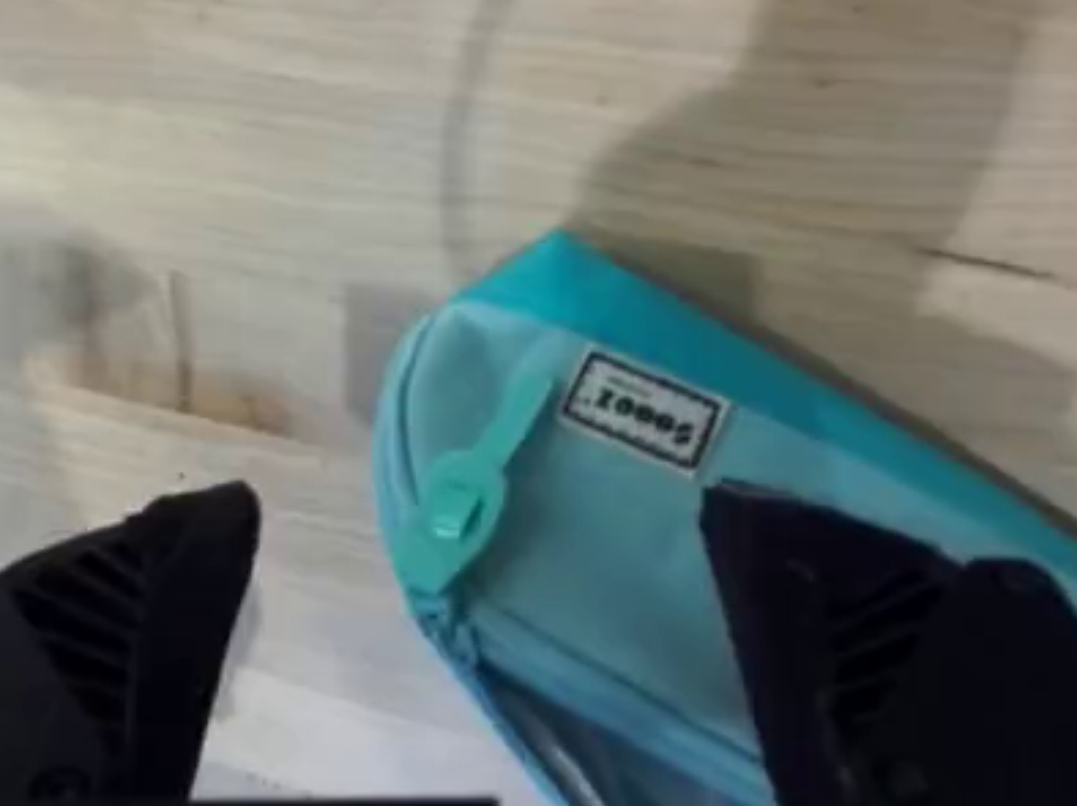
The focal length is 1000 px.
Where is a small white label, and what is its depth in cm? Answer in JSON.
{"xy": [638, 408], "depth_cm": 21.1}
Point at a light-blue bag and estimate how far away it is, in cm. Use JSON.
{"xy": [578, 400], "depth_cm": 21.1}
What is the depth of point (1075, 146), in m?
0.223
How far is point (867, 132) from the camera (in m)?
0.234
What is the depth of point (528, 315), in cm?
21.5
